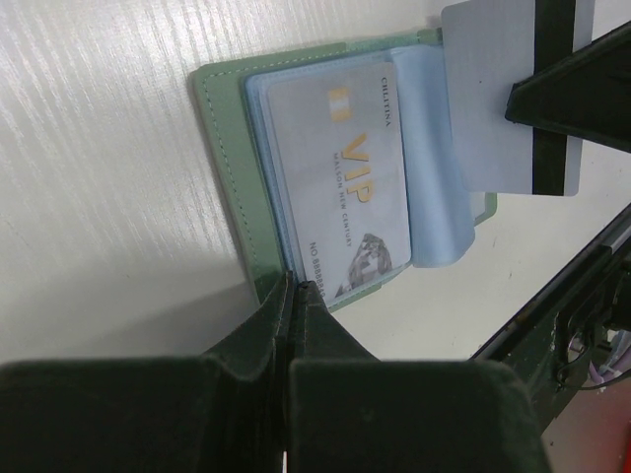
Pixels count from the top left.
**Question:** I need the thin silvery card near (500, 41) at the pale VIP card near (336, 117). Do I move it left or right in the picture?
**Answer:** left

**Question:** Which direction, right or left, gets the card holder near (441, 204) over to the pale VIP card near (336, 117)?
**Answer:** left

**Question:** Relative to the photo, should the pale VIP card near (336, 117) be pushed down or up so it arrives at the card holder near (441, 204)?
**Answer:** down

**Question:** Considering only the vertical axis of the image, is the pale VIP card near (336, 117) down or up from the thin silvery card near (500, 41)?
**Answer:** down

